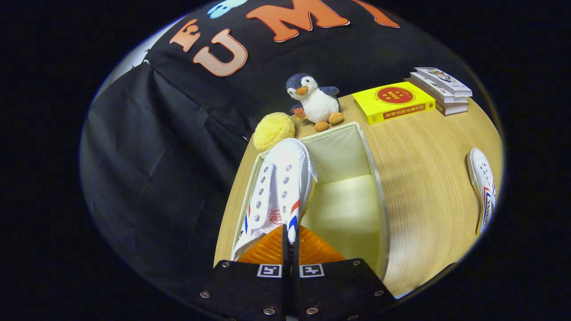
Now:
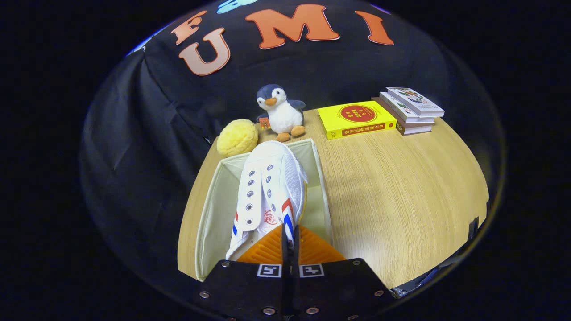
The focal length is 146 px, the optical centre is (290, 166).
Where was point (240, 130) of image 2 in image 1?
[275, 124]
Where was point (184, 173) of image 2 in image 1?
[224, 172]
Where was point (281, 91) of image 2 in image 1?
[310, 79]
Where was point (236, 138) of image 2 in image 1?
[272, 132]
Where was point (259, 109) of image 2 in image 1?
[292, 100]
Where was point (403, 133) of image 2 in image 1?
[444, 113]
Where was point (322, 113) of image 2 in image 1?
[358, 98]
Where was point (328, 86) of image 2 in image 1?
[357, 70]
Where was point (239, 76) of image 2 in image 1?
[263, 71]
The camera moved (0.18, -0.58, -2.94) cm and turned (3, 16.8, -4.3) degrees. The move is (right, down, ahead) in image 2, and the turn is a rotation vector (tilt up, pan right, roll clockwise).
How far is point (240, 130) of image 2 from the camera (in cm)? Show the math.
Match in image 1: (275, 124)
Lens distortion: too large to triangulate
Estimated depth ≈ 45.9 cm
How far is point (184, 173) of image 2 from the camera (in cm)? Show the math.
Match in image 1: (224, 172)
Lens distortion: too large to triangulate
Estimated depth ≈ 80.6 cm
